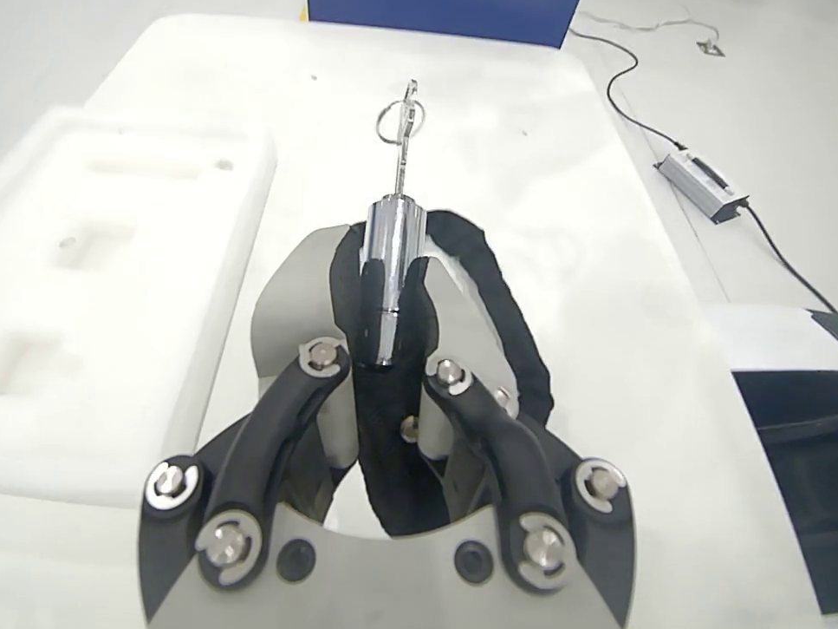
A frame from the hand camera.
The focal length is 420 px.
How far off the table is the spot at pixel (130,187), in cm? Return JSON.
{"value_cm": 2.4}

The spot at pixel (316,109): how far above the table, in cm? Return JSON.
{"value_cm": 0.0}

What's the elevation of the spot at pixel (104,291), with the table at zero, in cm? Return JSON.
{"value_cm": 2.6}

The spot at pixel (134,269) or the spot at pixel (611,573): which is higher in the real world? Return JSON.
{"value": "spot at pixel (611,573)"}

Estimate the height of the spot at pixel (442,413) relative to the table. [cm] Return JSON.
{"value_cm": 18.5}

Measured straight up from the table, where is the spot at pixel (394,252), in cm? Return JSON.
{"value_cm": 17.3}

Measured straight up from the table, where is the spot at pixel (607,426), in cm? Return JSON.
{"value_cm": 0.0}

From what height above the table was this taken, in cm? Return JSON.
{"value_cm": 27.0}

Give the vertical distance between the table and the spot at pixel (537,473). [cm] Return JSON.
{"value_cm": 19.4}

